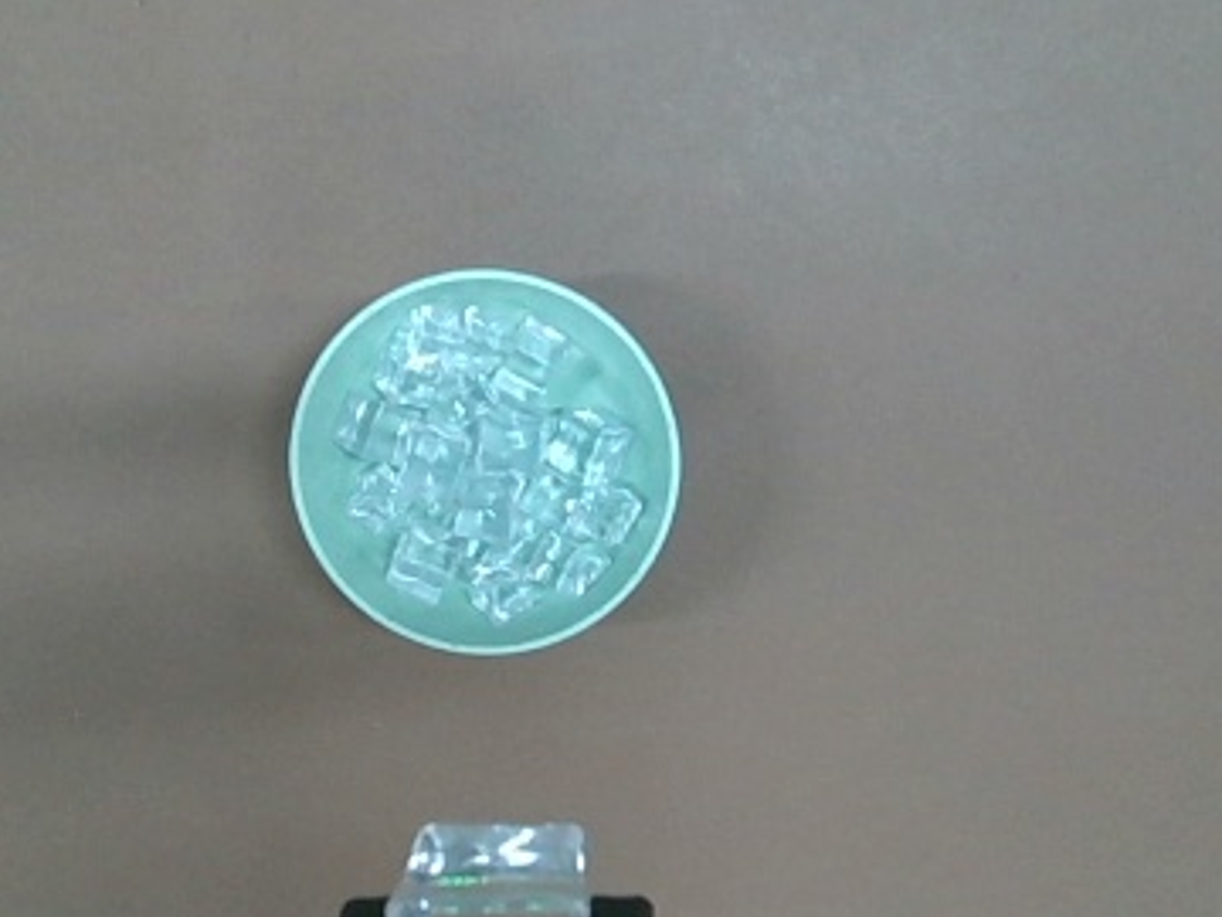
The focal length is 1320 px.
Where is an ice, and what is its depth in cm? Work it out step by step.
Location: (480, 460)
Opposite edges: (404, 593), (573, 339)
Size in pixels = sqrt((573 - 404)**2 + (593 - 339)**2) = 305 px
Physical size ~ 11.1 cm
Depth = focal length * physical size / size in pixels = 1320 * 11.1 / 305 = 48.0 cm
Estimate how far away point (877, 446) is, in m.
0.503
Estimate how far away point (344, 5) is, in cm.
47.3
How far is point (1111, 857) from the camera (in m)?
0.536
